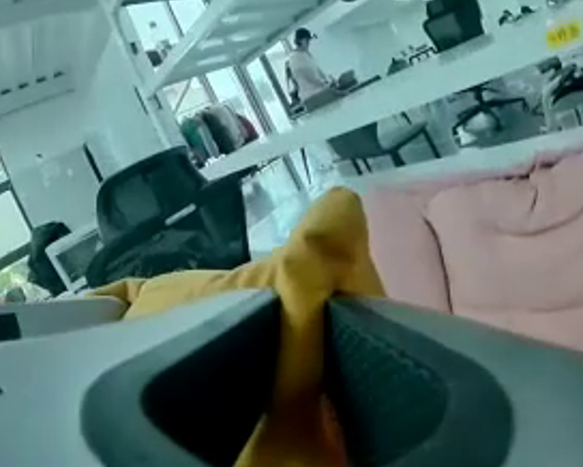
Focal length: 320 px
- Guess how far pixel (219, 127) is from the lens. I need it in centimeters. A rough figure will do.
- 461 cm
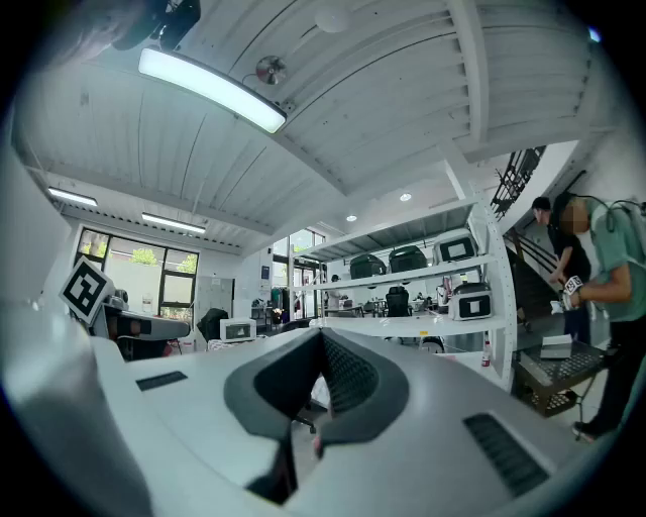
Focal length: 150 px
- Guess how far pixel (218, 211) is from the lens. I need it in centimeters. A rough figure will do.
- 236 cm
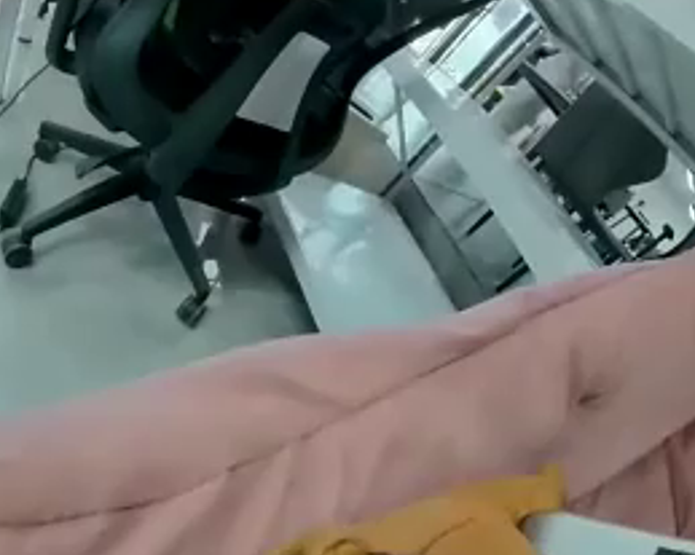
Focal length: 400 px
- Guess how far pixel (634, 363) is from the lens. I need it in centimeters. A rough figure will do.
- 24 cm
